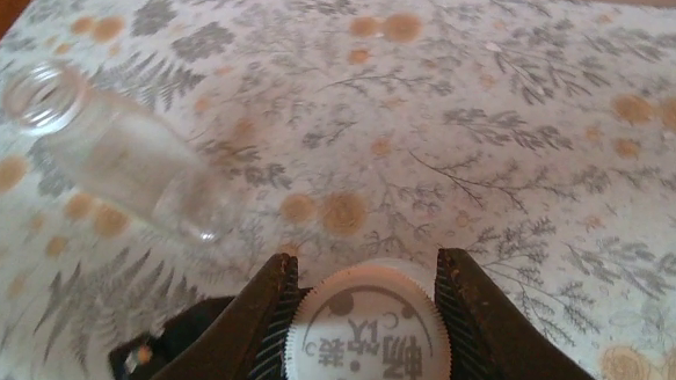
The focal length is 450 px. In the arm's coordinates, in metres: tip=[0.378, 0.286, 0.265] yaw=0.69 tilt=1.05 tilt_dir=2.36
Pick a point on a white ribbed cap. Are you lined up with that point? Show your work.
White ribbed cap: at (365, 341)
Spot straight below the gripper: (431, 368)
Error right in the picture ≈ 0.004 m
Error up in the picture ≈ -0.016 m (measured in the arm's xy plane; from this camera angle, the point appears above the landing spot)
Picture right, in the arm's axes = (cos(yaw), sin(yaw)) = (cos(0.69), sin(0.69)) = (0.771, 0.637)
Picture up, in the arm's axes = (-sin(yaw), cos(yaw)) = (-0.637, 0.771)
Move = error right · picture right + error up · picture up = 0.004 · (0.771, 0.637) + (-0.016) · (-0.637, 0.771) = (0.013, -0.010) m
New position = tip + move = (0.378, 0.286) + (0.013, -0.010) = (0.391, 0.276) m
Length of the move = √(0.013² + (-0.010)²) = 0.016 m
Lined up (within 0.02 m)? 0.016 < 0.02, so yes
